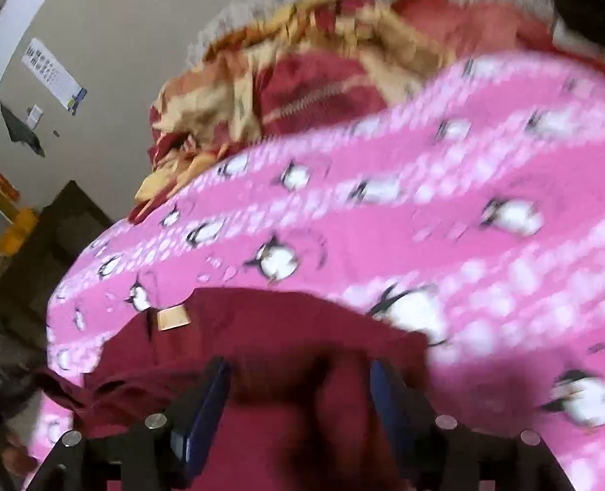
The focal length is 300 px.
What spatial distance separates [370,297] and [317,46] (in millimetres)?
617

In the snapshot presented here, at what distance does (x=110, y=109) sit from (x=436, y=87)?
4.834 feet

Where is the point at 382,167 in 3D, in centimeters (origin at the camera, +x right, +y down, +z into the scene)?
(8.2, -8.3, 30.3)

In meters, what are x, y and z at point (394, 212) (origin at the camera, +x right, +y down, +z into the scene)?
(0.074, -0.028, 0.237)

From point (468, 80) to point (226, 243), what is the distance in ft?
1.115

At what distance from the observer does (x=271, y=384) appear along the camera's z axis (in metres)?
0.179

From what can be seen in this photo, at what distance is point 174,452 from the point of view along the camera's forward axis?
0.059m

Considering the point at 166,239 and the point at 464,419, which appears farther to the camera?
the point at 166,239

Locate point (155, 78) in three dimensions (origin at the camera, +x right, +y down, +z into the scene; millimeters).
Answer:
(-636, -765, 1086)

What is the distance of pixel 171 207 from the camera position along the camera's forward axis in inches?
17.18

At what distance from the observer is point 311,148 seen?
0.381 metres

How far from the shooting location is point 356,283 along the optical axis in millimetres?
211

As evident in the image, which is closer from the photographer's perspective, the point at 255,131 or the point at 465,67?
the point at 465,67

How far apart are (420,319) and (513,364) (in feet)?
0.234

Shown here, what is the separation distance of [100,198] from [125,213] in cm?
20.4

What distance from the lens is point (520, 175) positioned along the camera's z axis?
7.54 inches

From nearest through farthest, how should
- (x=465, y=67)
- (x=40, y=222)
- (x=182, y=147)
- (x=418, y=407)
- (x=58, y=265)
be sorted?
(x=418, y=407) → (x=465, y=67) → (x=182, y=147) → (x=40, y=222) → (x=58, y=265)

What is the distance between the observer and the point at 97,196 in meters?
1.562

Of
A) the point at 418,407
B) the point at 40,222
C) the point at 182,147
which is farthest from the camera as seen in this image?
the point at 40,222

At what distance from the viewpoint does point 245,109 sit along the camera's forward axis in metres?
0.624

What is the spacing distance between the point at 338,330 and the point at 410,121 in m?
0.276

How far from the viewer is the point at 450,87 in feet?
1.013

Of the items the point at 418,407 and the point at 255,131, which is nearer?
the point at 418,407
